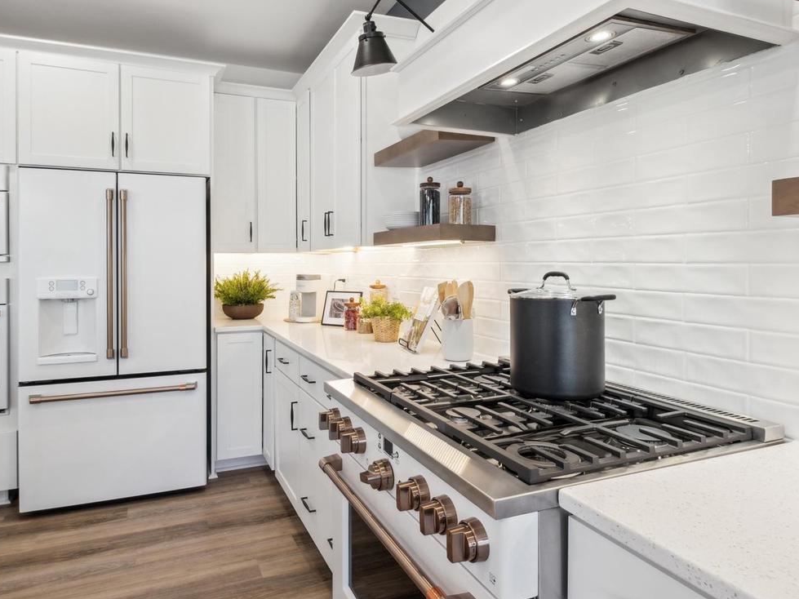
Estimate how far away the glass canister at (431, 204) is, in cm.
227.2
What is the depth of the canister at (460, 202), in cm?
199.3
